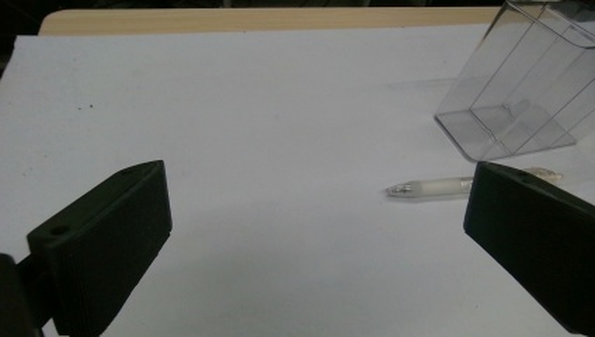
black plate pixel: can't see any black plate
pen position in the image: 435,187
